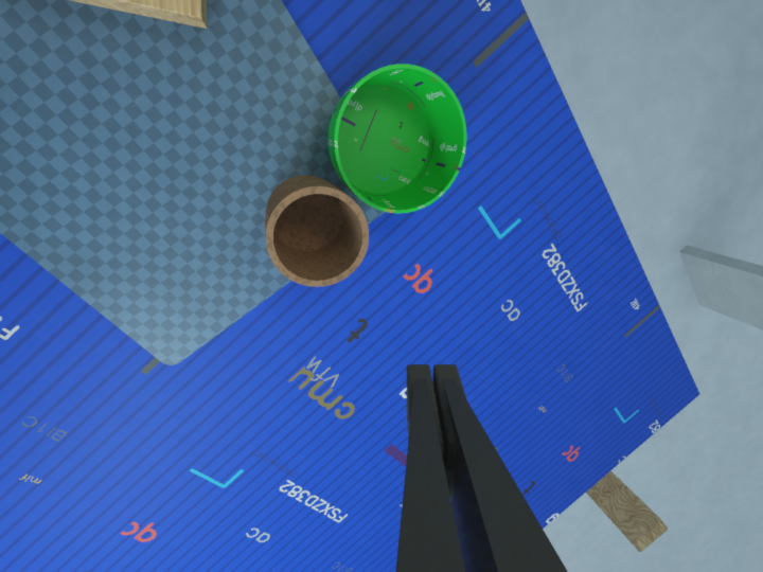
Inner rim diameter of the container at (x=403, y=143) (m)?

0.09

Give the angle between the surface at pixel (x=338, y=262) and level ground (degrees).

90

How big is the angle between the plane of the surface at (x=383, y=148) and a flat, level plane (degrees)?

0

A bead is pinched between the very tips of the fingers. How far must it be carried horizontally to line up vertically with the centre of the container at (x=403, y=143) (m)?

0.08

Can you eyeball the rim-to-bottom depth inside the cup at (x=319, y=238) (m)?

0.07

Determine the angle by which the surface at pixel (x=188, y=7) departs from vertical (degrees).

89

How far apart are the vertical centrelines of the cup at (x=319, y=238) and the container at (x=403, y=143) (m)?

0.09

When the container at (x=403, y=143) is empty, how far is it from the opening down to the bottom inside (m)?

0.05

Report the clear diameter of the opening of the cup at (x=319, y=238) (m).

0.06

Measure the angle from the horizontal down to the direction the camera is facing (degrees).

63

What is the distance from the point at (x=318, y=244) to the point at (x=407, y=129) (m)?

0.12

